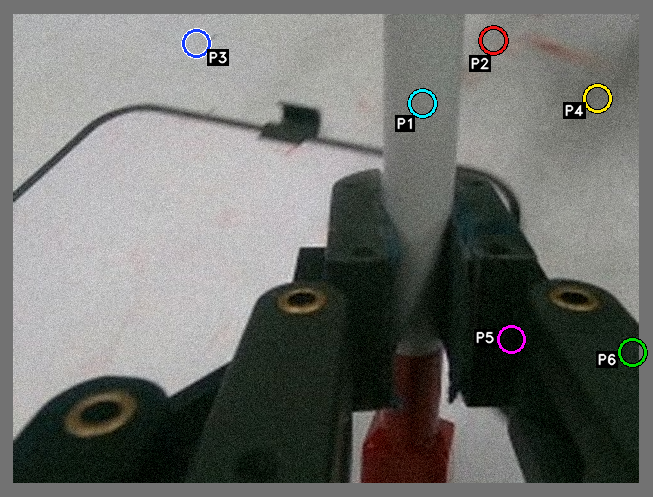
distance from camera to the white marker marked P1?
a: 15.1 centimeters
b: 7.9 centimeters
b
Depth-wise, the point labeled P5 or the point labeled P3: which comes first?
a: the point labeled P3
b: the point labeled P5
b
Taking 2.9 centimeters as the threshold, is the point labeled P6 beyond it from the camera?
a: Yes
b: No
a
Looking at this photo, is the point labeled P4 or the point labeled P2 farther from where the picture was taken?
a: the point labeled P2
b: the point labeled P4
a
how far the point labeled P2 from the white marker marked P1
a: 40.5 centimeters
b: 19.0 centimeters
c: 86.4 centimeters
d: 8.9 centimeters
b
